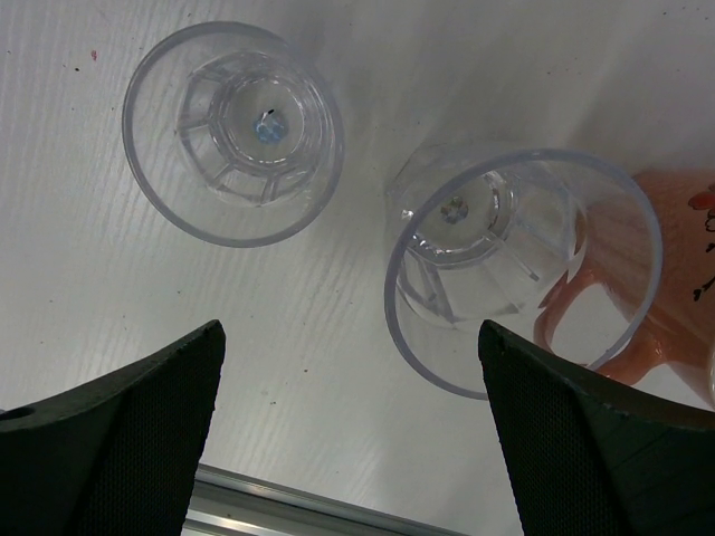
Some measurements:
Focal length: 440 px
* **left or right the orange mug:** right
